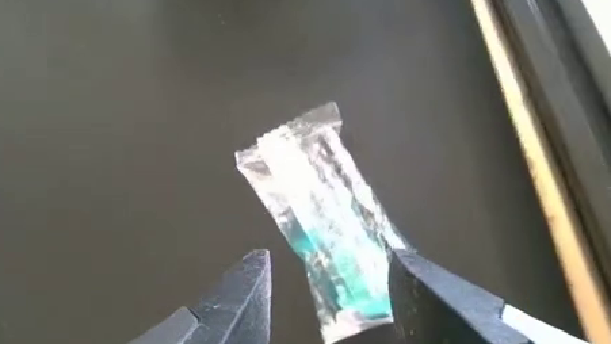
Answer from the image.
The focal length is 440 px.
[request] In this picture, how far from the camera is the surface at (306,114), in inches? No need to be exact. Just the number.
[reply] 7
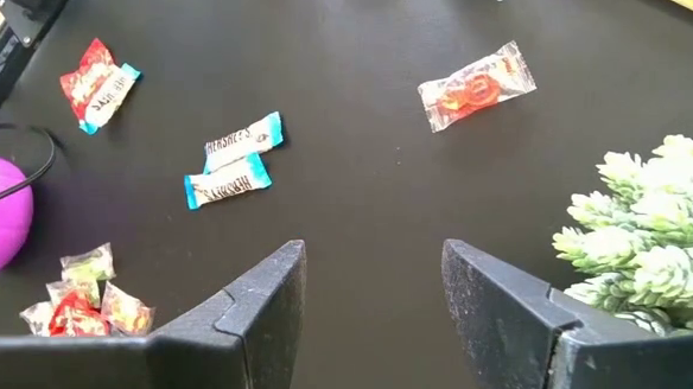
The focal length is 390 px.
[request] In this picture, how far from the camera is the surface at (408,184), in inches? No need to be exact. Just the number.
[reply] 12
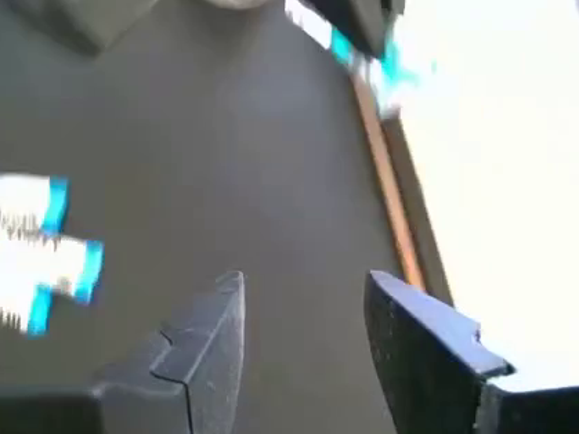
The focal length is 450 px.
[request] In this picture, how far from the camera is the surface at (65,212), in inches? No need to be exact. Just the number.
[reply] 13
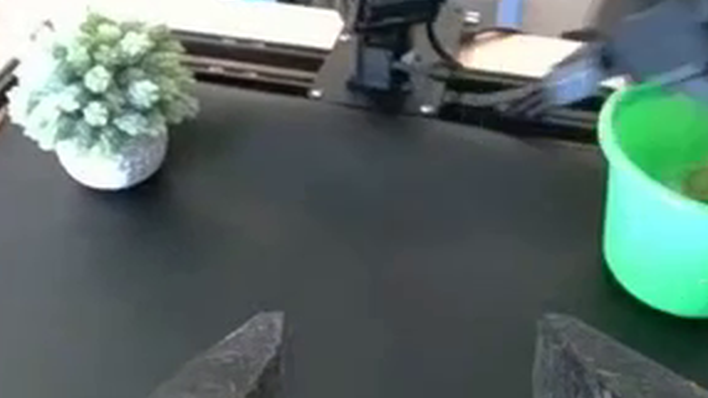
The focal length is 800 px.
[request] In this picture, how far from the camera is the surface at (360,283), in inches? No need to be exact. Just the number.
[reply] 24
